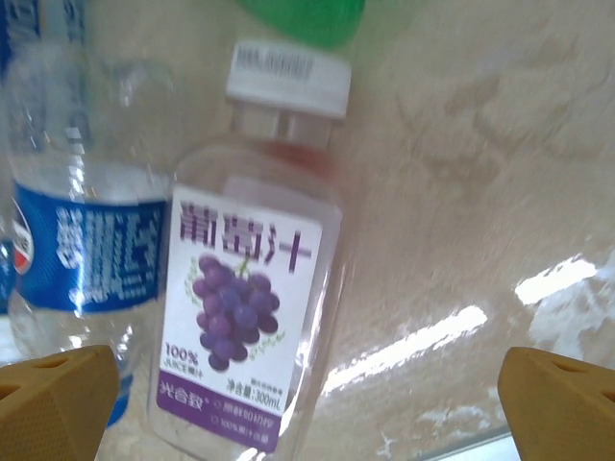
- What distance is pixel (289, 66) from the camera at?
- 108 millimeters
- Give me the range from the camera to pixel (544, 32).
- 123 millimeters
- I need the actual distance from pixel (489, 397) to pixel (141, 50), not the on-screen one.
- 209 millimeters
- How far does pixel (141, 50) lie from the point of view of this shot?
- 164 millimeters
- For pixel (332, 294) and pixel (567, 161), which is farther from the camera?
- Pixel (332, 294)
